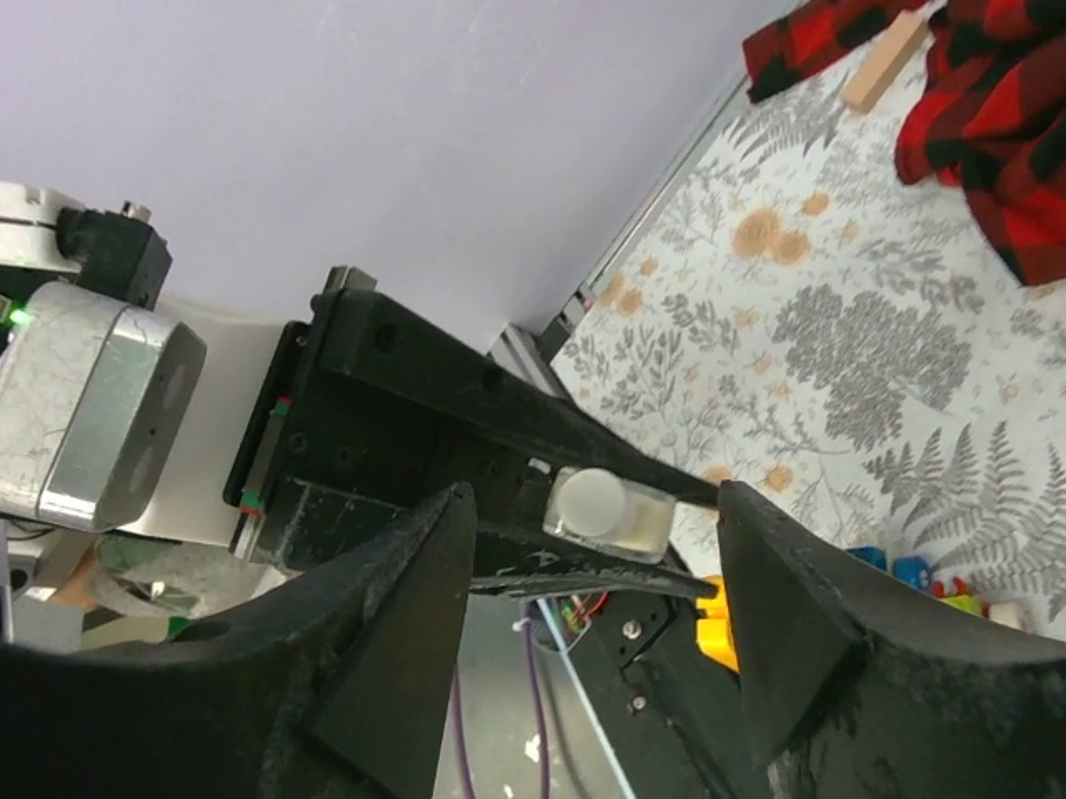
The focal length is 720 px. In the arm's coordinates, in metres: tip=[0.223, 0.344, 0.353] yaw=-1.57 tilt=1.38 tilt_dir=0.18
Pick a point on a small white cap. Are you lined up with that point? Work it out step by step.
Small white cap: pixel (593, 500)
Spot straight below the gripper: (1064, 639)
Offset right in the picture ≈ -0.034 m
Offset up in the picture ≈ 0.015 m
Picture right, in the arm's axes = (cos(yaw), sin(yaw)) = (cos(-1.57), sin(-1.57)) = (0.001, -1.000)
Picture up, in the arm's axes = (-sin(yaw), cos(yaw)) = (1.000, 0.001)
Move = offset right × picture right + offset up × picture up = -0.034 × (0.001, -1.000) + 0.015 × (1.000, 0.001) = (0.015, 0.034) m
New position = tip + move = (0.223, 0.344) + (0.015, 0.034) = (0.238, 0.378) m
Length of the move = √(0.015² + 0.034²) = 0.037 m
Lined up (within 0.02 m)? 0.037 ≥ 0.02, so no
